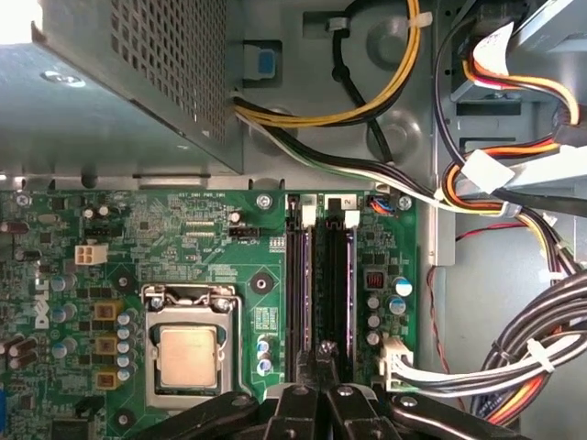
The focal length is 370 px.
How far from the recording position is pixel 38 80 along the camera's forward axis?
0.210ft

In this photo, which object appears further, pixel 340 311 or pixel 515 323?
pixel 340 311

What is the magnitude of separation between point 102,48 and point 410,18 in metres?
0.118

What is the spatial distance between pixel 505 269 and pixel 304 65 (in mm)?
157

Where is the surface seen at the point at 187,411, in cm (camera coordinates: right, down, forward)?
(-2.7, 4.9, 9.4)

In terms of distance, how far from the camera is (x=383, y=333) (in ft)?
0.586

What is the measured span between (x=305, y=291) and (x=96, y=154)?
0.350 ft

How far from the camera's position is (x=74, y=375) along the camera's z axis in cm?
19.6

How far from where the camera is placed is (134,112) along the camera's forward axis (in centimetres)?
8.3

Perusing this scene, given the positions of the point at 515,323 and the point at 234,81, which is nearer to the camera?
the point at 515,323

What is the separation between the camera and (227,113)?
0.164 m

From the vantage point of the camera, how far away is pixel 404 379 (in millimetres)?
159

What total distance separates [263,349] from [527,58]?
17.3 cm

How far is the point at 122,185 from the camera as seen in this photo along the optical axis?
203mm

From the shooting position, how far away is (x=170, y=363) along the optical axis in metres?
0.188

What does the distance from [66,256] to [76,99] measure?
0.151m

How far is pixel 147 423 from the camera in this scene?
19.4 centimetres

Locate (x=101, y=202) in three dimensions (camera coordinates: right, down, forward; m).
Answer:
(-0.103, -0.012, 0.195)

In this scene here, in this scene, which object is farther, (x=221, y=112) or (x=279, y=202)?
(x=279, y=202)

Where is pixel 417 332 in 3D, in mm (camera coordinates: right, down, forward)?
(67, 57, 193)

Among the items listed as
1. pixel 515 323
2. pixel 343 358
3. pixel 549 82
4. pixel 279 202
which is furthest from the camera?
pixel 279 202

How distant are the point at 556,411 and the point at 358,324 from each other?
0.432 feet

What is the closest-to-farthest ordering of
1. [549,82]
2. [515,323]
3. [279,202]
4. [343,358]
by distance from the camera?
[549,82], [515,323], [343,358], [279,202]
